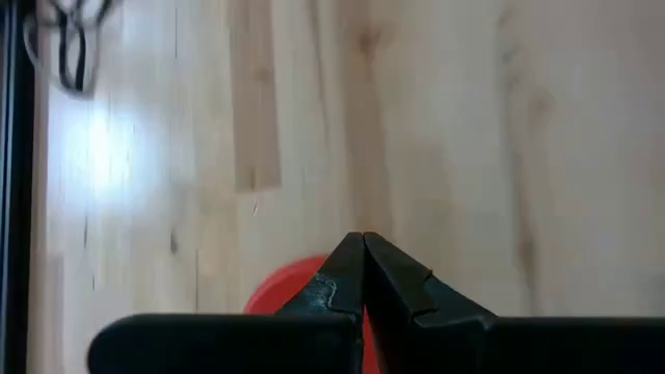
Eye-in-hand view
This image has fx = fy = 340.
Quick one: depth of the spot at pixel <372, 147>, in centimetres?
26.0 cm.
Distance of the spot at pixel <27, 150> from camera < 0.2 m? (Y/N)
N.
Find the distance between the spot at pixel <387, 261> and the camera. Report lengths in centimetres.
8.1 cm.
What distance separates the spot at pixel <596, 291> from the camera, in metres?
0.205 m.
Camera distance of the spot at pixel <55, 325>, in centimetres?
35.1 cm.
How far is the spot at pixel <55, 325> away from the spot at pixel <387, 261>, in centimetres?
42.8 cm.
